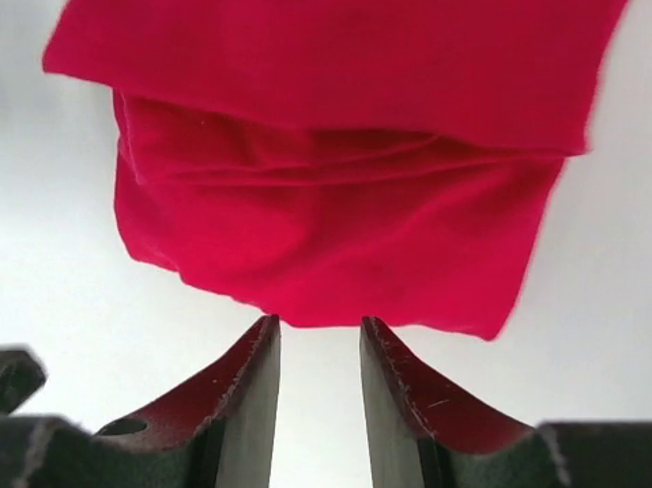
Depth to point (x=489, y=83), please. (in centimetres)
It's about 16.9 centimetres away.
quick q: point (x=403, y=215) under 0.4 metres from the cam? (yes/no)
Yes.
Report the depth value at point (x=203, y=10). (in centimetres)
About 16.4 centimetres.
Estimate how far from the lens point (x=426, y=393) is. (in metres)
About 0.091 metres.
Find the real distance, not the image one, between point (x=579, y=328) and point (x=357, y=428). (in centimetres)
12.3 centimetres or so.
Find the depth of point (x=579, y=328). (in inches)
Close to 9.2 inches.
